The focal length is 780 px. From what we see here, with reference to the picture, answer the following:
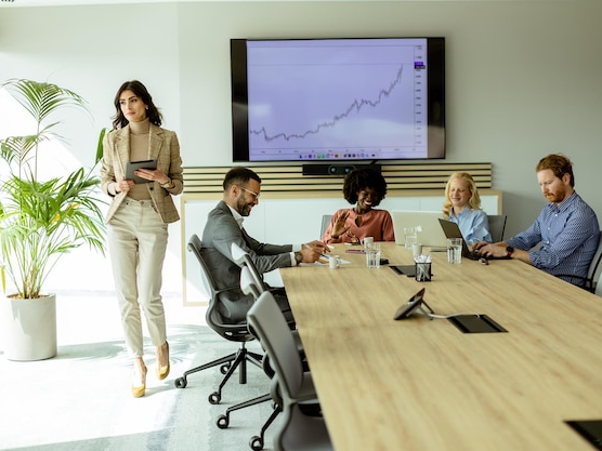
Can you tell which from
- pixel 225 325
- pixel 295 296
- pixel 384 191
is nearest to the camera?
pixel 295 296

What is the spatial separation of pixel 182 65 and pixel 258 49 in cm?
76

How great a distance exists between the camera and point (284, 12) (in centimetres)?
754

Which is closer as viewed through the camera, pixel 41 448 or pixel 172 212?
pixel 41 448

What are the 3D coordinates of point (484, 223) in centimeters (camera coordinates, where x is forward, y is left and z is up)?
(553, -130, 2)

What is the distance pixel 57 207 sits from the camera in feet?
17.6

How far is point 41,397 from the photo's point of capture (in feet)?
15.4

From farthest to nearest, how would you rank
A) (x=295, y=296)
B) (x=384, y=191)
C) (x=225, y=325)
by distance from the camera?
(x=384, y=191), (x=225, y=325), (x=295, y=296)

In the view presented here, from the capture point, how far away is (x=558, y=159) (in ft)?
15.7

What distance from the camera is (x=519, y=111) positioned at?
7.76 m

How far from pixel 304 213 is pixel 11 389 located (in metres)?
3.41

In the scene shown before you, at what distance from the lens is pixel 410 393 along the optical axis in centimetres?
215

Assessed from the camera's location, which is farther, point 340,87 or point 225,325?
point 340,87

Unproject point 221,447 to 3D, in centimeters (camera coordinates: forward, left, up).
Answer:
(385, 39, -109)

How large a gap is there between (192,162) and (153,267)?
9.83 ft

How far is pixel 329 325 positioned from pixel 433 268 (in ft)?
5.02

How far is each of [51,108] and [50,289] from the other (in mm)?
2914

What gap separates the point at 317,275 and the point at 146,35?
177 inches

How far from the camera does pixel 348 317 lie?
10.4 feet

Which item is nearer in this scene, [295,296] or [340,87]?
[295,296]

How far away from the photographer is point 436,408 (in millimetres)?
2026

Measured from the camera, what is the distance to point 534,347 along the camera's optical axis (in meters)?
2.61

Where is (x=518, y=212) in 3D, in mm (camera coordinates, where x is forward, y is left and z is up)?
(7886, -2198, 132)
